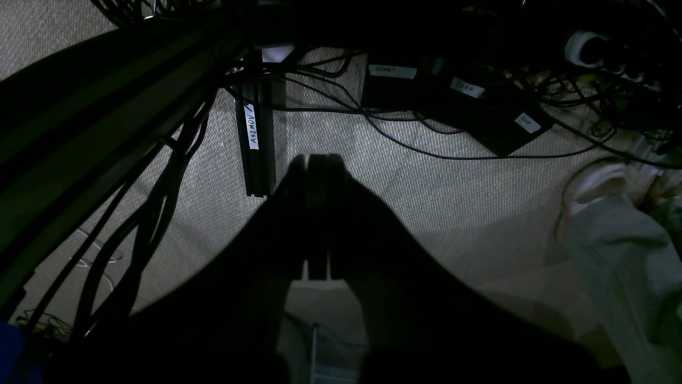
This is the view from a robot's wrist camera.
In the actual world, the labelled black bar at (254,144) is how far from pixel (561,118)? Answer in a sentence. My estimate is 70.7cm.
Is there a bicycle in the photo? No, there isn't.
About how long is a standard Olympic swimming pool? An Olympic swimming pool is 50 metres long.
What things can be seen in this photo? Black cables, labelled black boxes, a labelled black bar, a shoe and a trouser leg
closer one? pixel (210,217) / the labelled black bar at (254,144)
Answer in a sentence. The labelled black bar at (254,144) is nearer.
Estimate depth: pixel (29,54). Tell me briefly. Somewhere near 62.3cm.
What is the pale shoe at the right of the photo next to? The pale shoe is next to the lower end of a greyish-green trouser leg.
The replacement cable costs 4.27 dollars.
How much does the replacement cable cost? 4.27 dollars
